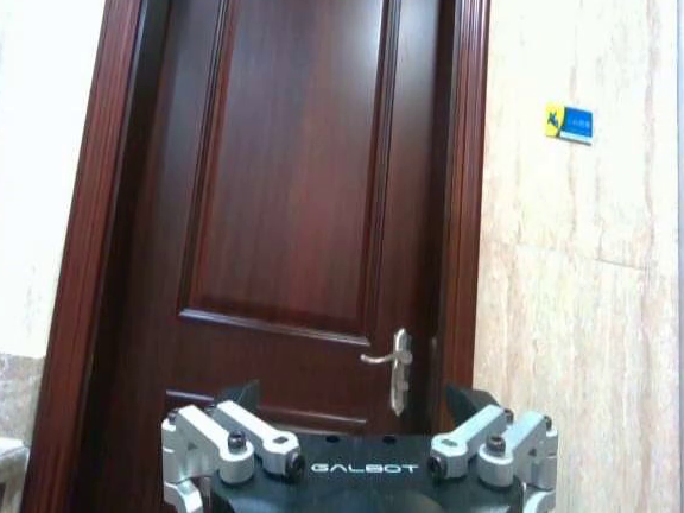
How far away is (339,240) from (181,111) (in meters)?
0.434

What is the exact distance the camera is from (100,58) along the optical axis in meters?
0.768

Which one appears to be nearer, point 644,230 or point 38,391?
point 38,391

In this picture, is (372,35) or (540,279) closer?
(540,279)

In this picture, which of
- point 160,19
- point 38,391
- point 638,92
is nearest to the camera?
point 38,391

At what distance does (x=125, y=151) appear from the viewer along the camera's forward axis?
77.6 cm

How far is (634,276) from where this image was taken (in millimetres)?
903

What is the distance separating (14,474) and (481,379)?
0.891 meters

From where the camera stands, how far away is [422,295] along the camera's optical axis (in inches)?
36.40

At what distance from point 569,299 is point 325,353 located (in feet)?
1.827

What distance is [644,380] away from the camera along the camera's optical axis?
0.876 metres

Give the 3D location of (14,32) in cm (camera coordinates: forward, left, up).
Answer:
(80.8, 69.9, 35.9)

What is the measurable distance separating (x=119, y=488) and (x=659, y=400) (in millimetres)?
1190

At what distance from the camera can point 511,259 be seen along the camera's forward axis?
2.838ft

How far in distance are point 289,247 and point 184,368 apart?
30.6 centimetres

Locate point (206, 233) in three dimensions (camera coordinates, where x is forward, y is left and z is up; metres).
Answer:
(0.872, 0.310, 0.039)

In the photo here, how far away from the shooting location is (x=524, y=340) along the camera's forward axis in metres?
0.849

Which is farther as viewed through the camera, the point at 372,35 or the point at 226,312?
the point at 372,35

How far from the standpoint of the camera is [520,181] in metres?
0.890

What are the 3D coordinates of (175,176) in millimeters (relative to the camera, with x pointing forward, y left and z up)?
(875, 382, 138)

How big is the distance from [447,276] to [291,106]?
474 millimetres

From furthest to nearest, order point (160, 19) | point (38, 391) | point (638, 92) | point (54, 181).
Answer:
point (638, 92)
point (160, 19)
point (54, 181)
point (38, 391)

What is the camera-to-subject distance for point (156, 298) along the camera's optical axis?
83.9 cm
